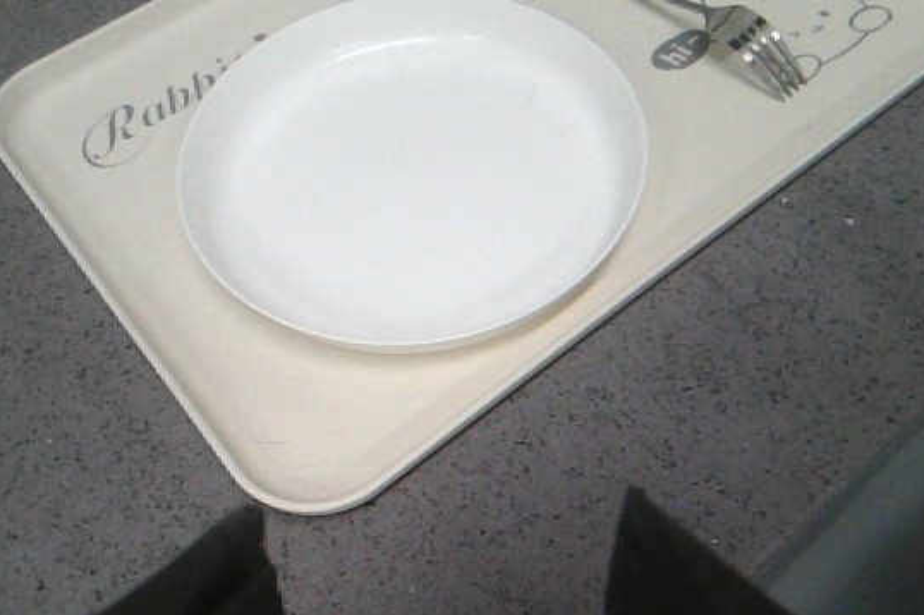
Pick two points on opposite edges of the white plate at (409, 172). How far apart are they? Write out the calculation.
Physical size: about 18.1 cm
Opposite edges: (179, 175), (644, 175)
Size in the image = 644 - 179 = 465 px
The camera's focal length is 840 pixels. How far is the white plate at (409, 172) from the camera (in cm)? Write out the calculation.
Distance from the camera = focal length * physical size / size in the image = 840 * 18.1 / 465 = 32.7 cm
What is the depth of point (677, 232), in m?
0.33
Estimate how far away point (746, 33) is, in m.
0.37
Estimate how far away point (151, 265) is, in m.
0.34
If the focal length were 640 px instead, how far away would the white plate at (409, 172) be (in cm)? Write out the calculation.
Distance from the camera = focal length * physical size / size in the image = 640 * 18.1 / 465 = 24.9 cm
